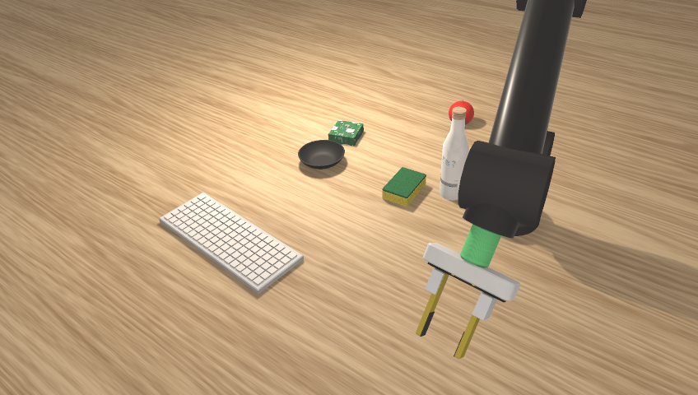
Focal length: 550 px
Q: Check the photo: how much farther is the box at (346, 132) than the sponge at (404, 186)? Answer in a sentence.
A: The distance from the camera to the box at (346, 132) minus the distance to the sponge at (404, 186) comes out to 0.21 metres.
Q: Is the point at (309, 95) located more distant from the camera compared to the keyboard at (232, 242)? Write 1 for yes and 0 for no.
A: 1
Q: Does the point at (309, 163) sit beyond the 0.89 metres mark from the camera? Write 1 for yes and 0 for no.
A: 1
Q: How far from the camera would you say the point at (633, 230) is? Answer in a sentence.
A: Seen from the camera, the point at (633, 230) lies at a depth of 1.23 metres.
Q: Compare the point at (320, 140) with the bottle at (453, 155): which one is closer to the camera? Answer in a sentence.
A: Comparing the point at (320, 140) and the bottle at (453, 155), the smaller distance from the camera belongs to the bottle at (453, 155).
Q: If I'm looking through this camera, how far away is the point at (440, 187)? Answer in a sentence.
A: Along the camera's viewing axis, the point at (440, 187) is 1.34 metres out.
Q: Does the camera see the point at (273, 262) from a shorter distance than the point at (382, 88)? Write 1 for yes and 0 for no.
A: 1
